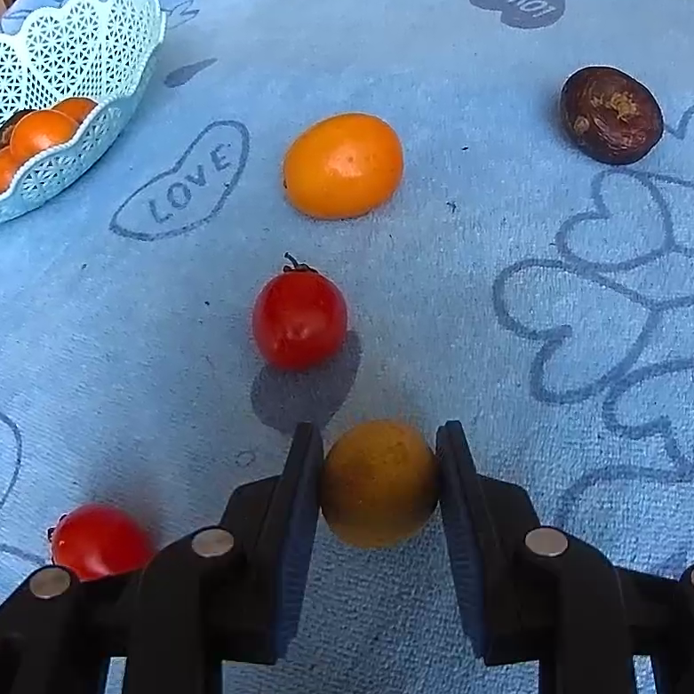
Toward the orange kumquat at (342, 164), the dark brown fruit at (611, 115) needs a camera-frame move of 101 mm left, 23 mm down and 2 mm back.
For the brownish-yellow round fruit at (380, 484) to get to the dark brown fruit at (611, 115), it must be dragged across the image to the right.
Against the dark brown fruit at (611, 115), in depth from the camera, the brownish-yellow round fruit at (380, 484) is closer.
